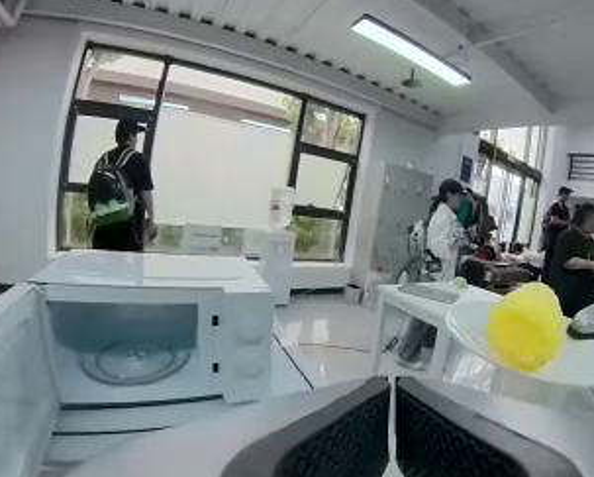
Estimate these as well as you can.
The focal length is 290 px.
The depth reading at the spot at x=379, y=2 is 198 cm.
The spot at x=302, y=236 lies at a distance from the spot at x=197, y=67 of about 250 cm.
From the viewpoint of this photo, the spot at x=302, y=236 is 419 cm away.
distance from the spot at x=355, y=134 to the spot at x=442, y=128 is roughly 139 cm
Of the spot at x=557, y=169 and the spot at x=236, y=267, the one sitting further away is the spot at x=557, y=169.
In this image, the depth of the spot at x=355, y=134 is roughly 412 cm.
